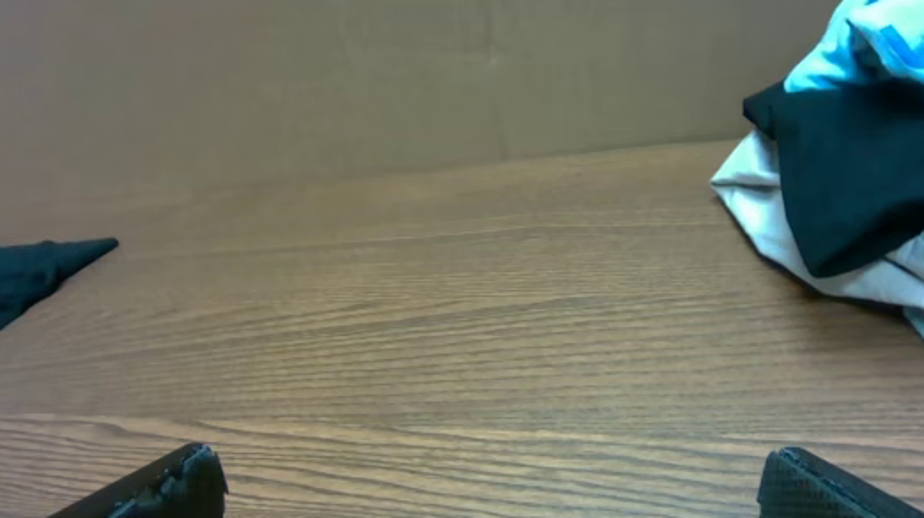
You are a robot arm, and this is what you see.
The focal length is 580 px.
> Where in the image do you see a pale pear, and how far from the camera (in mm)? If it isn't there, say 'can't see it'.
can't see it
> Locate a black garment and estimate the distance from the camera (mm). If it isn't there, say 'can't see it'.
[887, 174], 287mm
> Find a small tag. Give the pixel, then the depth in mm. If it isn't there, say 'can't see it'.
can't see it
